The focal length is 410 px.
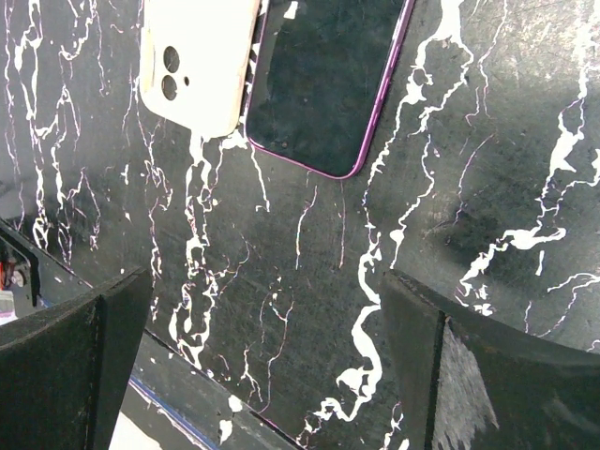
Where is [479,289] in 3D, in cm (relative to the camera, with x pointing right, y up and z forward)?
(8.5, -3.0, 19.5)

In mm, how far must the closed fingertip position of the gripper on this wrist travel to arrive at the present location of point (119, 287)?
50

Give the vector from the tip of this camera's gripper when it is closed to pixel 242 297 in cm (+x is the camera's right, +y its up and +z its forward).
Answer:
(-2.6, -3.1, 12.9)

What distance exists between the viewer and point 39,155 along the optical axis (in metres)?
0.369

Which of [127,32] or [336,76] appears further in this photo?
[127,32]

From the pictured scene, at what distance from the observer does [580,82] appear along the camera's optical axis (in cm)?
15.6

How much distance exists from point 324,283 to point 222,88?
128mm

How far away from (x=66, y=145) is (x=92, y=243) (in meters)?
0.088

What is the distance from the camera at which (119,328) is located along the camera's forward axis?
118 millimetres

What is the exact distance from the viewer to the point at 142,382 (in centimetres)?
38.0

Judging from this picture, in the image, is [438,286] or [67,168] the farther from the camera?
[67,168]

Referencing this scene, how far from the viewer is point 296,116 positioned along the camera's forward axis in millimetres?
215

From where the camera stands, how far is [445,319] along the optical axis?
95 mm

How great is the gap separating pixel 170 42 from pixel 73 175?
0.169m

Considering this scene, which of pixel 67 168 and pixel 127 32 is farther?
pixel 67 168

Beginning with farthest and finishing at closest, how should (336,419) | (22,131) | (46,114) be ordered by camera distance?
(22,131)
(46,114)
(336,419)

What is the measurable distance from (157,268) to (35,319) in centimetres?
23.3

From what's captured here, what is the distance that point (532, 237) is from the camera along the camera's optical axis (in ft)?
0.582

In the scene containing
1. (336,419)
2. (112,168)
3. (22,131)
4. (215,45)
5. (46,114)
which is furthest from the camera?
(22,131)

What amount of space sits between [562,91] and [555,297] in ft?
0.282

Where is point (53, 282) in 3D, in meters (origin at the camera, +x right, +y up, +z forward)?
(-0.265, -0.062, 0.424)

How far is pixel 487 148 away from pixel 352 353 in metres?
0.136

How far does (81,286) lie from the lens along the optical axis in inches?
15.53

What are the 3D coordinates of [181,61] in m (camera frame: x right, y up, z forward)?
(-0.073, 0.100, 0.246)

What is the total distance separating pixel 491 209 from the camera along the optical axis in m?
0.183

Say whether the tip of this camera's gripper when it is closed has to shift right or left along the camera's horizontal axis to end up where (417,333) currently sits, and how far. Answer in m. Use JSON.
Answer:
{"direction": "right", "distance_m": 0.045}

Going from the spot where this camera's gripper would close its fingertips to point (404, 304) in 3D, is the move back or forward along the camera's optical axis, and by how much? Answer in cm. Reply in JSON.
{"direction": "back", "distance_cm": 2.7}
